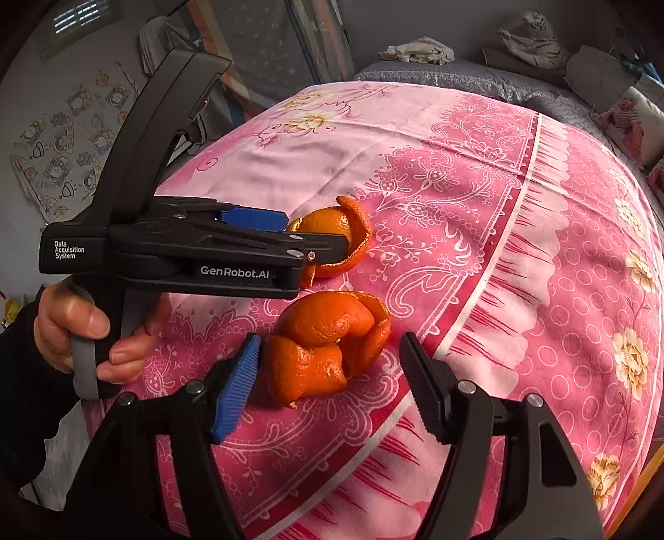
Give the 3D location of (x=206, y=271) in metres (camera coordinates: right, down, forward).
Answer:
(-0.047, 0.001, 0.088)

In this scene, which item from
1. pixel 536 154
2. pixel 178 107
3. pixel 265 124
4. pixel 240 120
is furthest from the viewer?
pixel 240 120

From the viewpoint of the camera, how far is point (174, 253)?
0.079 meters

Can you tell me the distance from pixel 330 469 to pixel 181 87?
7.09 inches

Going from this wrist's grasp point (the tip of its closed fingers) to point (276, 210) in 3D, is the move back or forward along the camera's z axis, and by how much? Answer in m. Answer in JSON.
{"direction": "forward", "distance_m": 0.099}

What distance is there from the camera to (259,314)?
16.5 cm

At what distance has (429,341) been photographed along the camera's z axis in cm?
12.4

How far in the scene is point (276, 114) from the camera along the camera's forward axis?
418 millimetres

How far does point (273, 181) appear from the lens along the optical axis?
261 millimetres

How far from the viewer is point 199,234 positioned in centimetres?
9.3

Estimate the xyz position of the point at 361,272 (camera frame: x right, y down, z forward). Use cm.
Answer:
(2.0, 0.1, 16.7)

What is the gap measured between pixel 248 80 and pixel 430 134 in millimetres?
2163

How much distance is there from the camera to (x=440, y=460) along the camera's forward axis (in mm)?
87

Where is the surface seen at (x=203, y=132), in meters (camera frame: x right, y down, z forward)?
(-1.397, -1.507, 2.242)

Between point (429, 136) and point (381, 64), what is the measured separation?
148.8cm

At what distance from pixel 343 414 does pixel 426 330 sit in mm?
62

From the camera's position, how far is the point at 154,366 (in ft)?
0.495

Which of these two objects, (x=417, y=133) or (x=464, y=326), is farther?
(x=417, y=133)

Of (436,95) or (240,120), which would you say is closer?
(436,95)

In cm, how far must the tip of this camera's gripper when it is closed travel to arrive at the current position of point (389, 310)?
3.8

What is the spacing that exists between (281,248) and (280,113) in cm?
43.2

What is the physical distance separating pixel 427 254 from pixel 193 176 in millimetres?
361

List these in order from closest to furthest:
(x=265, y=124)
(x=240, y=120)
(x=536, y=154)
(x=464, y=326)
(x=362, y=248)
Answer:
(x=464, y=326)
(x=362, y=248)
(x=536, y=154)
(x=265, y=124)
(x=240, y=120)

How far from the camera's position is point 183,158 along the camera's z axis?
2270mm

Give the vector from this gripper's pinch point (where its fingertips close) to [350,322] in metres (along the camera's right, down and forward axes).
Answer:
(0.007, -0.013, -0.017)

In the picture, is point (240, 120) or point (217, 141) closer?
point (217, 141)

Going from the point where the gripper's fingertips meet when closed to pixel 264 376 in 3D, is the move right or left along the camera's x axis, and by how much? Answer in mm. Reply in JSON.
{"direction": "left", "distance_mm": 32}
